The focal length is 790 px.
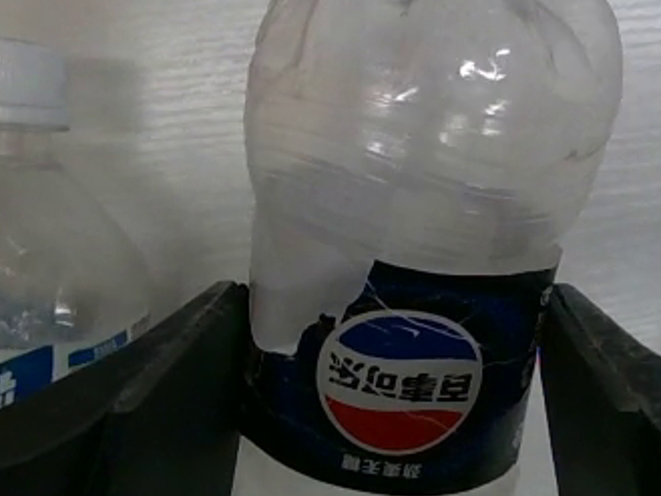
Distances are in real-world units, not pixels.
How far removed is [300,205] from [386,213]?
14 millimetres

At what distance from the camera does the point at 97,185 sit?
0.21 meters

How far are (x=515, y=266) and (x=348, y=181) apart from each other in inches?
1.16

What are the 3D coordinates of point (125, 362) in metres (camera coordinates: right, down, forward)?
(-0.026, 0.015, 0.107)

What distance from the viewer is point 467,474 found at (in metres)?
0.13

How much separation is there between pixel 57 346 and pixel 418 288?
77 millimetres

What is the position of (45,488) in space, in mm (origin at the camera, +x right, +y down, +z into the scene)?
(-24, 20, 71)

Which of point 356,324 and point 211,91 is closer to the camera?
point 356,324

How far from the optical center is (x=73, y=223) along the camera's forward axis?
0.561ft

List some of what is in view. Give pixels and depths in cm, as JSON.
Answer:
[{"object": "Pepsi bottle", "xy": [414, 384], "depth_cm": 12.5}]

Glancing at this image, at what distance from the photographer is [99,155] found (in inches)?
8.31

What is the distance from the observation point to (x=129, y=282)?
17.7 centimetres

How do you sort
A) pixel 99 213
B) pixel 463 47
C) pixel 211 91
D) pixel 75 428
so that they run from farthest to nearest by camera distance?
pixel 211 91
pixel 99 213
pixel 463 47
pixel 75 428

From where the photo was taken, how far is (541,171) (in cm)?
12.1

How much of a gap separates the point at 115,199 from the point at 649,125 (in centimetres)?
14.3

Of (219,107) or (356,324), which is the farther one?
(219,107)

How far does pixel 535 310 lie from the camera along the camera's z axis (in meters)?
0.13

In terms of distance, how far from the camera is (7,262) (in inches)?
6.32
